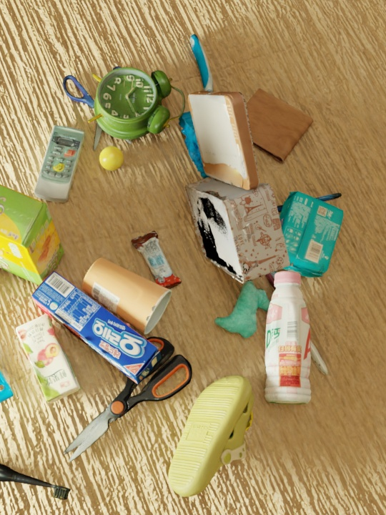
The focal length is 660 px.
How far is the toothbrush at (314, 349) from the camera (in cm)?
103.2
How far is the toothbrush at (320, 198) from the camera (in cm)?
109.7
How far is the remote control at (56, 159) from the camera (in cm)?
109.9
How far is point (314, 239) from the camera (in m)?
1.031
